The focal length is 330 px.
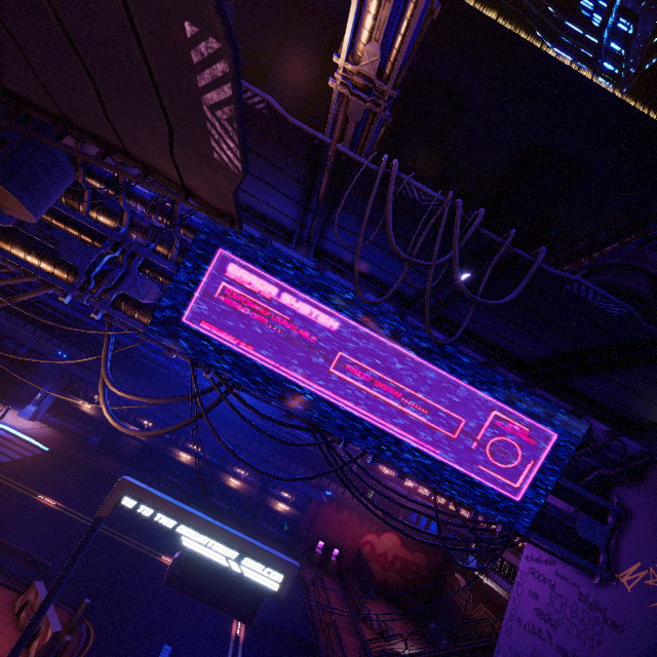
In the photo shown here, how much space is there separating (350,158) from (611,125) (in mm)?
74250

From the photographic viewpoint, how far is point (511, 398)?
10734mm

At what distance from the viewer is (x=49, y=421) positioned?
2888 cm

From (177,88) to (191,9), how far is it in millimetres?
836

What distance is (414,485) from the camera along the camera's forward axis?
32.5 metres

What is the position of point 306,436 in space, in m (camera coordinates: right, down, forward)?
(-2.07, 10.17, 30.86)

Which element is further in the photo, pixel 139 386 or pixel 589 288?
pixel 139 386

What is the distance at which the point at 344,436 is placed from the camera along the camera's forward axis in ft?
35.0

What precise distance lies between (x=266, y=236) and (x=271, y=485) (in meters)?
27.3

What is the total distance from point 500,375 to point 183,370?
27.3 m

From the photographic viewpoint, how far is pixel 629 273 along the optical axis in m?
15.4

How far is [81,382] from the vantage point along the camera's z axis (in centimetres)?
3008

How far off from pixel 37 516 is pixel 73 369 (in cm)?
1249

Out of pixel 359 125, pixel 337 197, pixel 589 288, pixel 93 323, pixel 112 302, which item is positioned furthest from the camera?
pixel 93 323

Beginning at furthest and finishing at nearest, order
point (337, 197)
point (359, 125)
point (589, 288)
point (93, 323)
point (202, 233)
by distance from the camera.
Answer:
point (93, 323), point (359, 125), point (202, 233), point (337, 197), point (589, 288)

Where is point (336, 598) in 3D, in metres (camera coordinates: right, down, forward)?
(0.59, 20.80, 25.27)

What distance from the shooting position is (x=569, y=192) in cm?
6359

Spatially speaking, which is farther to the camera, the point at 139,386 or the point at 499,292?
the point at 139,386

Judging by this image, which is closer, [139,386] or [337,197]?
[337,197]

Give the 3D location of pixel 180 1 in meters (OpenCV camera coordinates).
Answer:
(-0.94, -2.06, 2.07)

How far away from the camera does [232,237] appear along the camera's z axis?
402 inches

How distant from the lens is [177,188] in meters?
4.53

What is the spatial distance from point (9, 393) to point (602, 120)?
8845 cm
